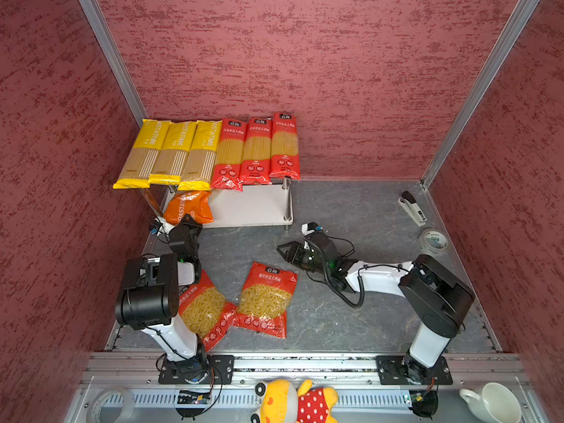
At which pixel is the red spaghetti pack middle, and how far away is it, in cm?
(257, 160), 75.8 cm
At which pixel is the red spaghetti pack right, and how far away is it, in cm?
(284, 164), 75.6 cm
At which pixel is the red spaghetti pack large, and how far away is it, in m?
(230, 147), 0.800 m
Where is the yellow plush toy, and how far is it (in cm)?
(283, 404), 64.2 cm
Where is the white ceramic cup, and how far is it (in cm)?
(494, 403), 70.1 cm
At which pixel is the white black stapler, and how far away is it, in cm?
(412, 209), 109.3 cm
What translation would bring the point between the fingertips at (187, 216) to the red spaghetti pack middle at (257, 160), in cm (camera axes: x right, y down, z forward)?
26.6, -16.5, -18.6
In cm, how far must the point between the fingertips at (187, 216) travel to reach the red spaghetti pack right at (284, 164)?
42.1
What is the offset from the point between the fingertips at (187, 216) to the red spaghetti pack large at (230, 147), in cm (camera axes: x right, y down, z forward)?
18.3, -21.2, -14.4
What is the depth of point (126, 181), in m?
0.715
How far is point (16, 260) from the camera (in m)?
0.558
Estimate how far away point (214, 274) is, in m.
0.938
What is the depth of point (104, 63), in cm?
83.2
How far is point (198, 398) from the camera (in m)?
0.720
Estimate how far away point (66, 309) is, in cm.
68.4
